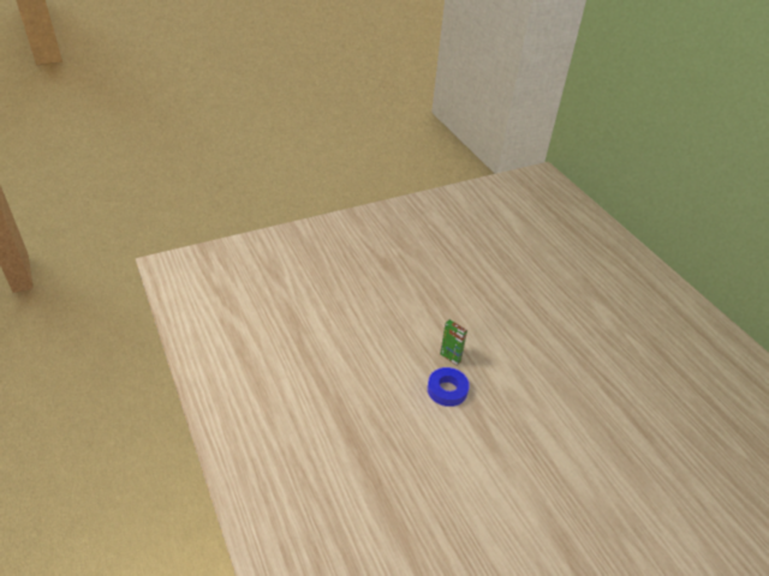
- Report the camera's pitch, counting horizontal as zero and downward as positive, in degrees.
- approx. 43 degrees
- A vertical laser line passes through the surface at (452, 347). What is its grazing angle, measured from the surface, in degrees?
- approx. 0 degrees
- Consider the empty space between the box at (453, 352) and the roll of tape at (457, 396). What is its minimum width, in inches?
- approx. 0.9 inches
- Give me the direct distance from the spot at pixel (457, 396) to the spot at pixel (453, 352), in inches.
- approx. 3.4 inches
